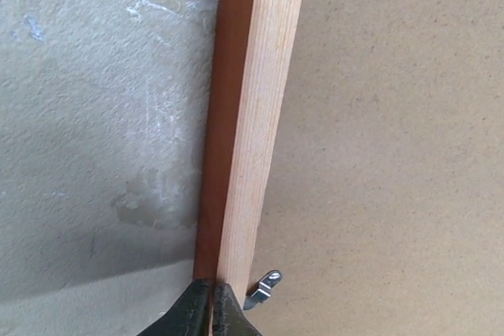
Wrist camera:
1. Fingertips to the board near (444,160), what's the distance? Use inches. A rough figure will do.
5 inches
